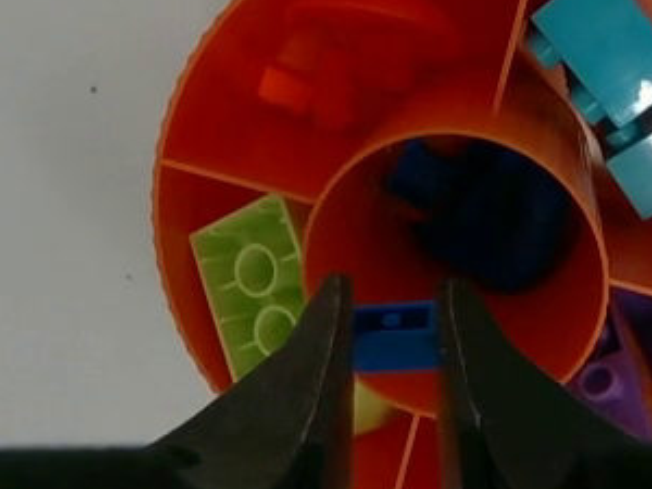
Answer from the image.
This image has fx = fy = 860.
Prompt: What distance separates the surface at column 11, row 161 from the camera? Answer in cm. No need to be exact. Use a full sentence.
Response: Looking through the camera, the surface at column 11, row 161 is about 32 cm away.

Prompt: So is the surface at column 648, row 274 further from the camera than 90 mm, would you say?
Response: yes

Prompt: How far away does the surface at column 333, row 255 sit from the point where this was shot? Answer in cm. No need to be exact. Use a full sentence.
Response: From where the picture was taken, the surface at column 333, row 255 is about 19 cm away.

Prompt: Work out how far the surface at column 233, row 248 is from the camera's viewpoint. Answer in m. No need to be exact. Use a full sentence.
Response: From the lens, the surface at column 233, row 248 is about 0.22 m away.

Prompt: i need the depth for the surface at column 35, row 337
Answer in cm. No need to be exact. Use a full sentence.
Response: The camera sees the surface at column 35, row 337 at a depth of 34 cm.

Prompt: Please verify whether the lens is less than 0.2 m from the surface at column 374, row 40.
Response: no

